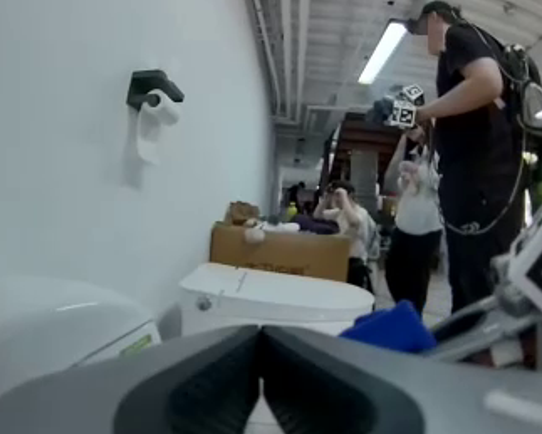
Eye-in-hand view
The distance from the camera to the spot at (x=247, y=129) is 226.4cm.
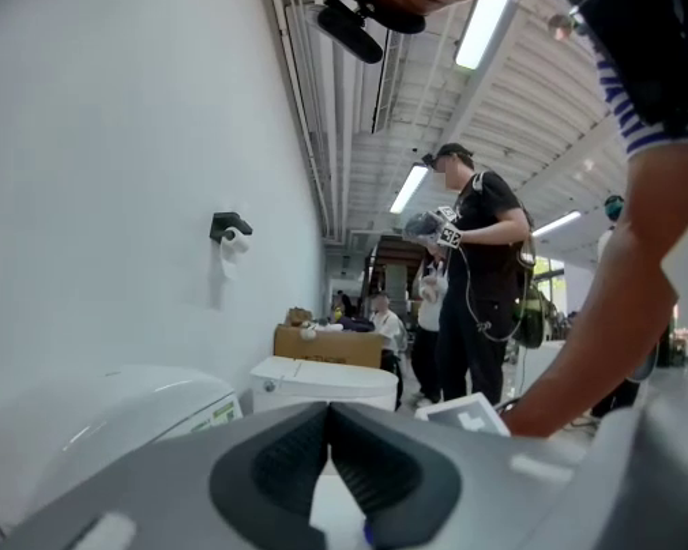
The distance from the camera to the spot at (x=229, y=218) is 69.8cm.
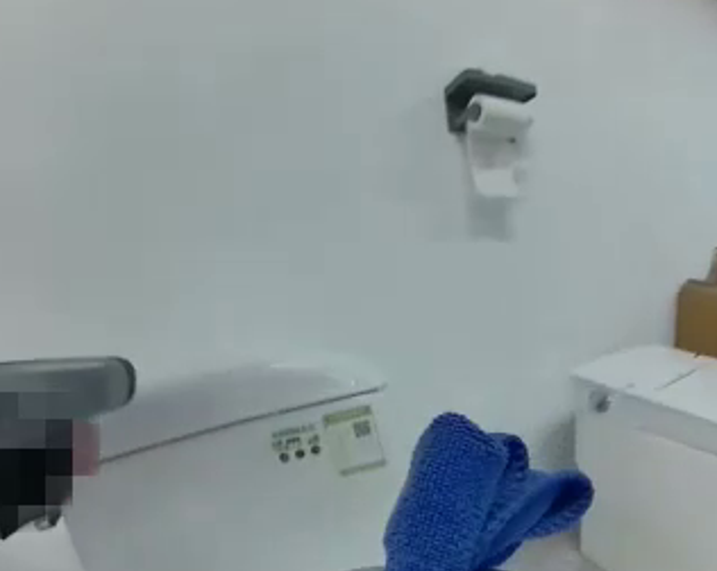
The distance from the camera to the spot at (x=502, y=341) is 73.5cm.
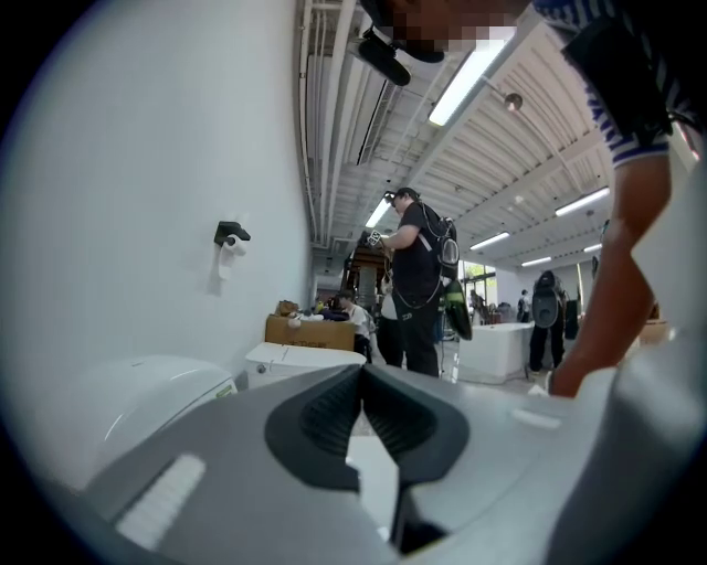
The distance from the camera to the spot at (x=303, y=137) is 136.0cm.
